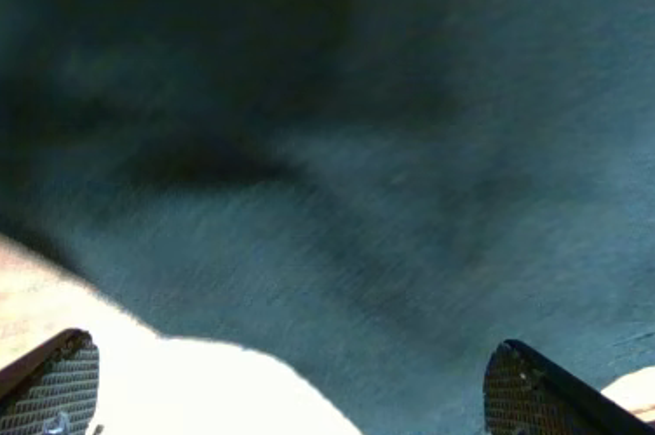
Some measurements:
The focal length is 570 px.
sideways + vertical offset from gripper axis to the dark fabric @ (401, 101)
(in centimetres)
1.7 right; 4.1 up

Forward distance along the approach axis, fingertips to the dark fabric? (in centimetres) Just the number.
1.4

